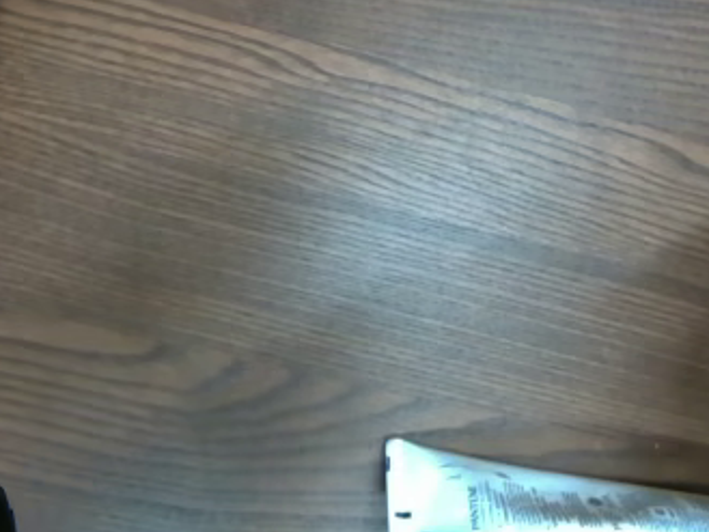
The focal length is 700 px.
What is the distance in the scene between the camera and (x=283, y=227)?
0.348 m

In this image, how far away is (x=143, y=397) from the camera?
1.136ft

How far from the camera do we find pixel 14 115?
13.32 inches

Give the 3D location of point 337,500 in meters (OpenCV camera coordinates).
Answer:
(-0.009, 0.119, 0.354)

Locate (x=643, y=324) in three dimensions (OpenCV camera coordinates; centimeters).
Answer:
(15.1, 3.1, 36.2)

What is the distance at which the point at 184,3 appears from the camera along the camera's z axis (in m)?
0.342

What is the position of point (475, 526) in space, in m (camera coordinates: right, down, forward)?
(0.060, 0.130, 0.346)

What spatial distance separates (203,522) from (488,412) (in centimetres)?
15.4

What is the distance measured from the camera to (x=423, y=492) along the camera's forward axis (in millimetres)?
351

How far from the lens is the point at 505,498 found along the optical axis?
354mm

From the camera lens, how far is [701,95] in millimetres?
361

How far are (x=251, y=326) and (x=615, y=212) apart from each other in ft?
0.641

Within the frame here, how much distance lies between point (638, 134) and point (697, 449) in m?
0.170

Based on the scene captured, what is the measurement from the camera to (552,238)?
0.358 metres

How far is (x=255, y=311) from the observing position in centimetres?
34.9

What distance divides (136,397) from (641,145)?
0.286 metres

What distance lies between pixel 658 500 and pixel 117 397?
0.285 metres

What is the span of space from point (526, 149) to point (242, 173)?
0.471 ft
